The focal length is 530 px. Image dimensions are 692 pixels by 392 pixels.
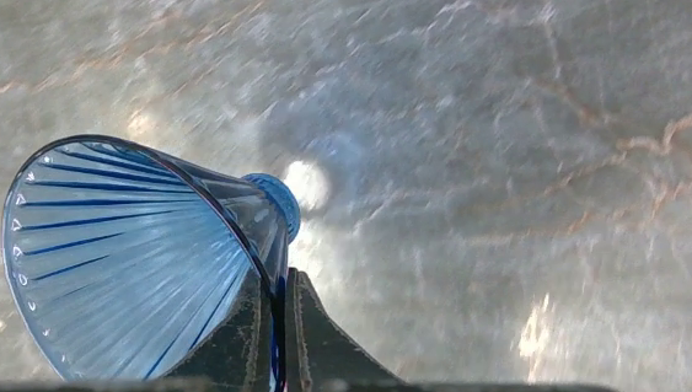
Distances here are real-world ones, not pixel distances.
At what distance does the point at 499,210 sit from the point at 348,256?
0.06m

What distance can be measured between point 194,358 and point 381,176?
13.2 cm

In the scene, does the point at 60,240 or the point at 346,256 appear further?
the point at 346,256

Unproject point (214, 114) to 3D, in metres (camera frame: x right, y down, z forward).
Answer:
(-0.056, -0.034, 0.220)

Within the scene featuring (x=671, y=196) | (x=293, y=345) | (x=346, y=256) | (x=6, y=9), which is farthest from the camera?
(x=6, y=9)

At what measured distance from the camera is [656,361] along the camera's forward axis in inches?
7.61

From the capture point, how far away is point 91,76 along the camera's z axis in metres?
0.23

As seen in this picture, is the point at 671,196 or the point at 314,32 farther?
the point at 314,32

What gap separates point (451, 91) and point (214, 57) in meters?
0.10

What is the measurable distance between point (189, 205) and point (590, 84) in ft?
0.43

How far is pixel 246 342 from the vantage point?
9.1 centimetres

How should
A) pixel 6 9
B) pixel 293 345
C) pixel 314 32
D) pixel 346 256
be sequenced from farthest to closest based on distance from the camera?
1. pixel 6 9
2. pixel 346 256
3. pixel 314 32
4. pixel 293 345

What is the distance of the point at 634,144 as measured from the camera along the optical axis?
178 mm

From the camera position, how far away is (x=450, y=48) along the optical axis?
0.610 feet

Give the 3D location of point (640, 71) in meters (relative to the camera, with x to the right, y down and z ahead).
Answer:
(0.088, -0.037, 0.172)

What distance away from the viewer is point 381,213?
0.21 metres

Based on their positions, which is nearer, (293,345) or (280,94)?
(293,345)

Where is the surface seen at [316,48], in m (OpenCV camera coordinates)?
(-0.012, -0.055, 0.200)

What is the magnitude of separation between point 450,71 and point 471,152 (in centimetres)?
2.9

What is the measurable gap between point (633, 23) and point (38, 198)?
18.1 cm

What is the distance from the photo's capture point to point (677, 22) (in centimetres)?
16.6

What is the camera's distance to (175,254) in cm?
16.3

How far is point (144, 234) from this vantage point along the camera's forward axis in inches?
6.28
